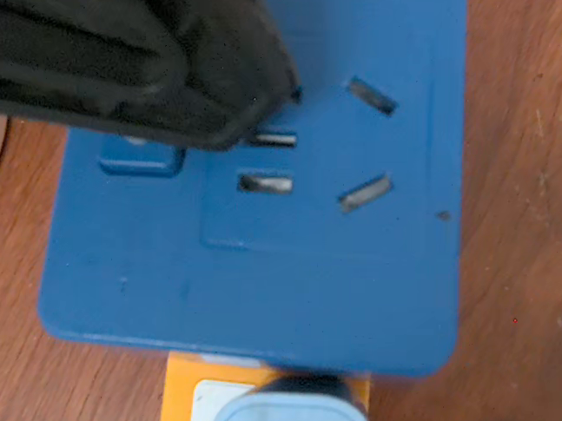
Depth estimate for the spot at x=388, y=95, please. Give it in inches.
4 inches
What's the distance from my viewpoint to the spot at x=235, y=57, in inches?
3 inches
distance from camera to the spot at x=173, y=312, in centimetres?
8 centimetres
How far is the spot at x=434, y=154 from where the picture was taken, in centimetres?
9 centimetres
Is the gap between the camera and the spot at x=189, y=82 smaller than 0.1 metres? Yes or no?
Yes
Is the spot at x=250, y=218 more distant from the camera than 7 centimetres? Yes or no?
Yes
